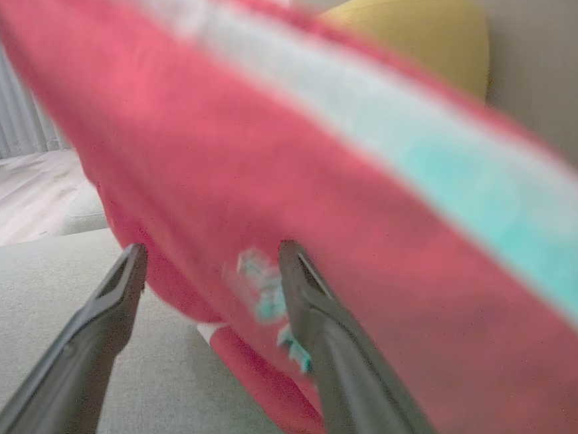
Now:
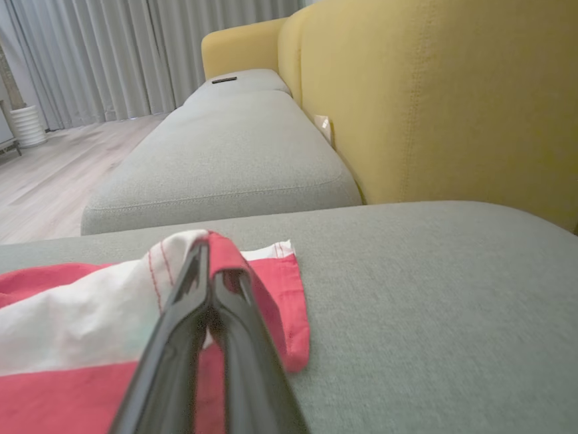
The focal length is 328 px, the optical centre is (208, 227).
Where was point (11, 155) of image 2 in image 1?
out of view
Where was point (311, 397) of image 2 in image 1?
hidden
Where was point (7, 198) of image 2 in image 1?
out of view
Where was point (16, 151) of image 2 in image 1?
out of view
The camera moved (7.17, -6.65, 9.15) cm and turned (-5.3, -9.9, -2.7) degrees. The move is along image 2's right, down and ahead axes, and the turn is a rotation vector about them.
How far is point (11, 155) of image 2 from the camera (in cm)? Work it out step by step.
Same point in image 1: out of view, so can't triangulate
Depth by eye ≈ 307.4 cm
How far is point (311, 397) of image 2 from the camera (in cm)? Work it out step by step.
Same point in image 1: hidden, so can't triangulate
Depth by eye ≈ 19.8 cm
